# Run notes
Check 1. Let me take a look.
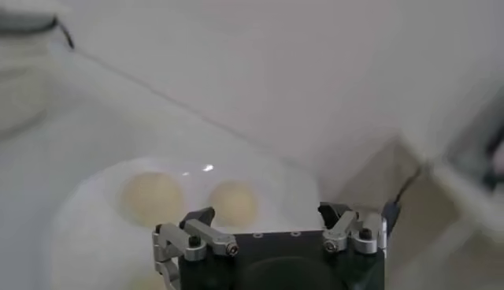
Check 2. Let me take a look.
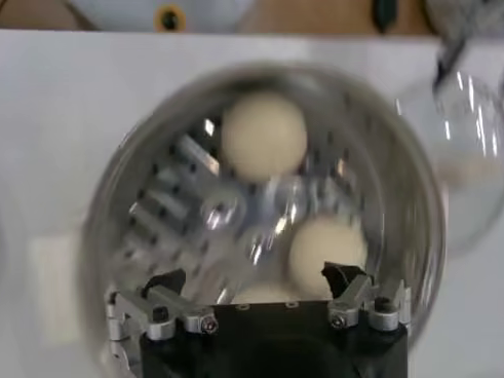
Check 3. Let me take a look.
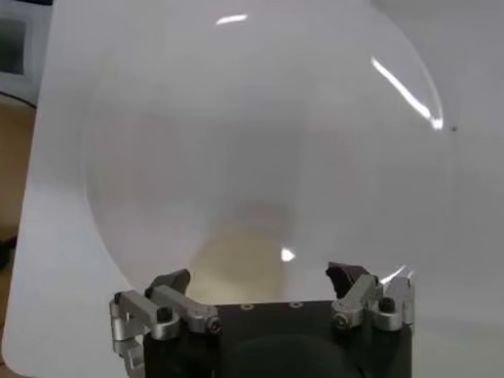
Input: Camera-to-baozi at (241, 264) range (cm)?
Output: 28.9
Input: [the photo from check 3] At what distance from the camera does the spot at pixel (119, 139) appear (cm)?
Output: 28.9
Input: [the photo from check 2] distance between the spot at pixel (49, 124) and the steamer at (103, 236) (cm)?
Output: 21.6
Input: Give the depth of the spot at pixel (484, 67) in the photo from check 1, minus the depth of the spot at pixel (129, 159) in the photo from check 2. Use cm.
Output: 27.1
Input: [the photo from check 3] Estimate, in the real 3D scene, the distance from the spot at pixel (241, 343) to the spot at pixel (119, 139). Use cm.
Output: 21.5
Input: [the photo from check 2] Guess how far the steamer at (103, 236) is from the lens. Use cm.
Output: 25.8
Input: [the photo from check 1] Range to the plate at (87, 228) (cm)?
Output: 29.0
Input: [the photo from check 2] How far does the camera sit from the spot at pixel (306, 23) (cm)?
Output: 125.6
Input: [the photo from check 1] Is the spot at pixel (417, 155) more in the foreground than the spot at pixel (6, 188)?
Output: no
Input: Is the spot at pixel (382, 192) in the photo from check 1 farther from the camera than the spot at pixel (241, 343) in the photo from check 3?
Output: yes
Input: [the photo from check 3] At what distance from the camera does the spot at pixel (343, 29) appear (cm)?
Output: 30.6
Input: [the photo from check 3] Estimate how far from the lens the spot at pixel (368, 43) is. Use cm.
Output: 30.8
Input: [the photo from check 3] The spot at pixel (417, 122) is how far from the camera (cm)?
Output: 31.5
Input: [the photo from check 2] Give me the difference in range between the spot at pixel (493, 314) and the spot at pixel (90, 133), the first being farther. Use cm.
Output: 21.2
